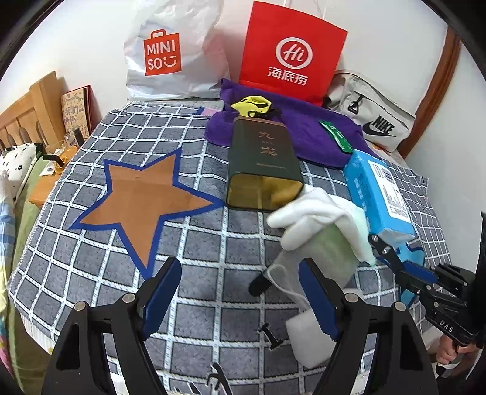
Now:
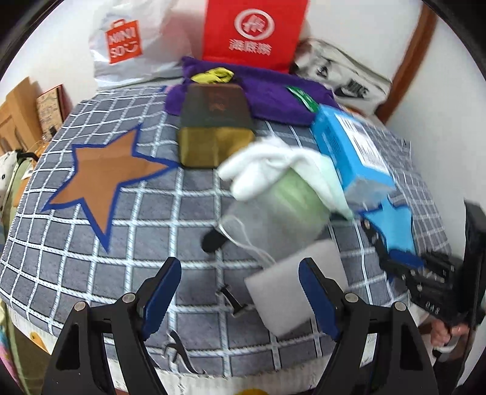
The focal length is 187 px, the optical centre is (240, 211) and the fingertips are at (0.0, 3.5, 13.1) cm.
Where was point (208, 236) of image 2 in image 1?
[255, 281]
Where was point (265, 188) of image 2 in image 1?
[309, 240]
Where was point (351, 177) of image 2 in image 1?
[379, 228]
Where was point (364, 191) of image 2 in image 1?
[388, 239]
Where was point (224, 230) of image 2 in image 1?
[271, 277]
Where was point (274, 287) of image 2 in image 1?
[308, 326]
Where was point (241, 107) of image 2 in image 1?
[290, 154]
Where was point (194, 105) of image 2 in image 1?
[243, 144]
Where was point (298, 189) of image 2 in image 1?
[336, 242]
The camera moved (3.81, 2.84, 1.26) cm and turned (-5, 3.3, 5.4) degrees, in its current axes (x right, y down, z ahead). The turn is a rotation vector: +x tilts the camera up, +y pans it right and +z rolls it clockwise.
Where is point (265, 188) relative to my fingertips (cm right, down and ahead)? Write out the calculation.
Match in image 1: (309, 240)
Lens distortion: too large to triangulate
Depth ~ 17.1 cm
Right of the camera = (x - centre x) * depth / focal length = (265 - 240) * 17.1 / 187 = 2.3 cm
Down from the camera = (y - centre y) * depth / focal length = (188 - 211) * 17.1 / 187 = -2.1 cm
Offset = (right, down, depth) - fingertips = (2.3, -2.1, 17.1) - (0.0, 3.5, 13.1) = (2.3, -5.6, 4.0) cm
Would the fingertips close on that exact spot? no
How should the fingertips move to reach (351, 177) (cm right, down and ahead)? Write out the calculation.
Match in image 1: (379, 228)
Lens distortion: too large to triangulate
Depth ~ 19.2 cm
Right of the camera ~ 13.3 cm
Down from the camera ~ -4.0 cm
Offset = (right, down, depth) - fingertips = (13.3, -4.0, 19.2) - (0.0, 3.5, 13.1) = (13.3, -7.5, 6.1) cm
Would the fingertips close on that exact spot? no
